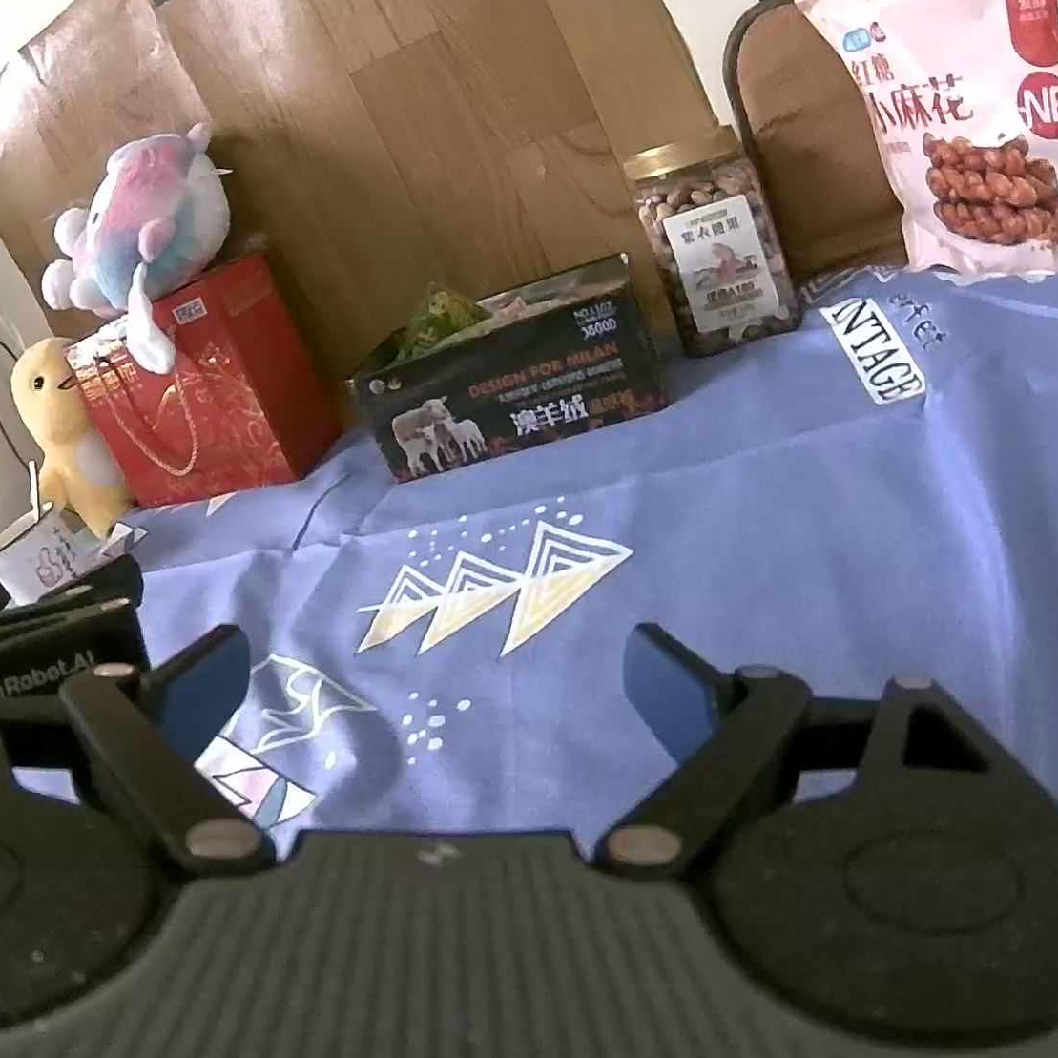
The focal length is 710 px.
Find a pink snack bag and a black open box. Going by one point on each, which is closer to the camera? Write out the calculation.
Pink snack bag: at (978, 93), depth ~ 29.8 cm
Black open box: at (515, 404), depth ~ 45.9 cm
Compare the depths: 29.8 < 45.9
Closer: pink snack bag
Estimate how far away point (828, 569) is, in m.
0.248
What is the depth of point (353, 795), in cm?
25.9
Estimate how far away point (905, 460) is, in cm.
27.1
